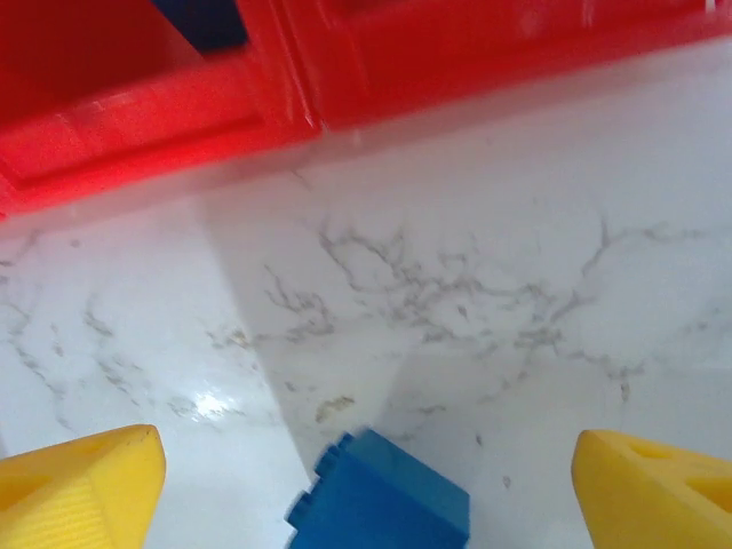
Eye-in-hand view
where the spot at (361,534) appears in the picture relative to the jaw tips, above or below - below
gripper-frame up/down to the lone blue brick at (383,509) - down by 1.2 inches
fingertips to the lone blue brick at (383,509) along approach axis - 0.4 inches
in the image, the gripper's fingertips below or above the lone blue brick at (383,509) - above
